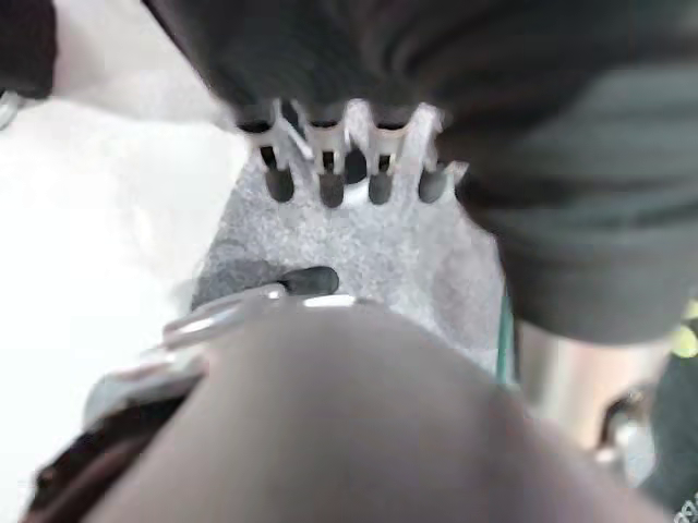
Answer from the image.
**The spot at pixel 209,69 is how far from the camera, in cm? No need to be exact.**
9 cm.

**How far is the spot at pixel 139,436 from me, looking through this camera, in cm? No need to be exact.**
6 cm.

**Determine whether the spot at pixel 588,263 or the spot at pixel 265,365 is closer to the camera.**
The spot at pixel 588,263.

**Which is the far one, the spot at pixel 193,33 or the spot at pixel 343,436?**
The spot at pixel 193,33.

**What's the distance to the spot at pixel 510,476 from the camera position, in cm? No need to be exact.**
7 cm.

